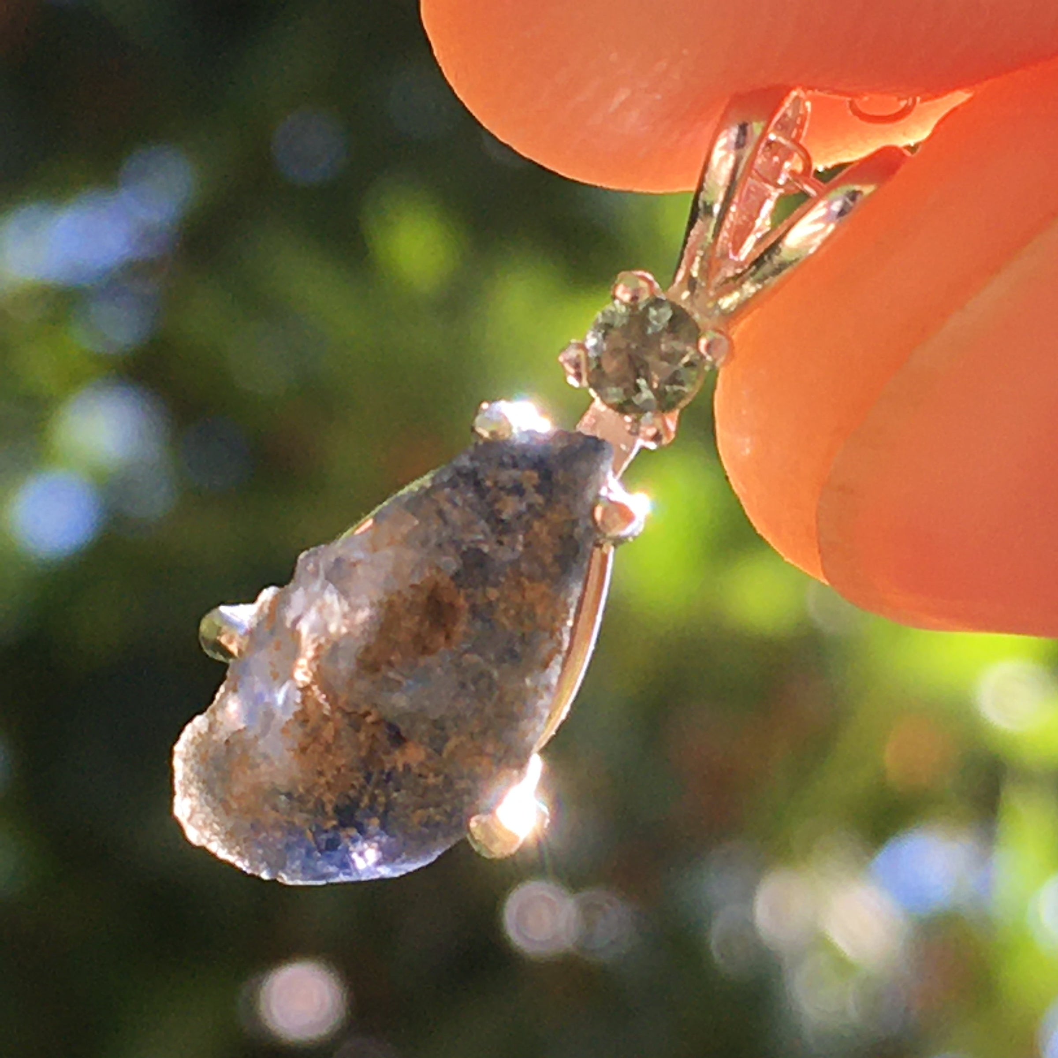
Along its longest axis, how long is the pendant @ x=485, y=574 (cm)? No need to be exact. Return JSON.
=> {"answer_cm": 2}
